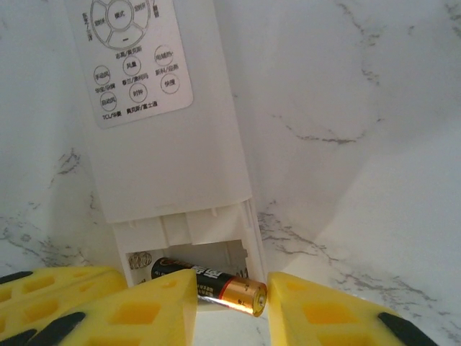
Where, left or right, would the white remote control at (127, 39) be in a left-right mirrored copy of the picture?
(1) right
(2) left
1
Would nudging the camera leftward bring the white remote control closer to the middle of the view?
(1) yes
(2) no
1
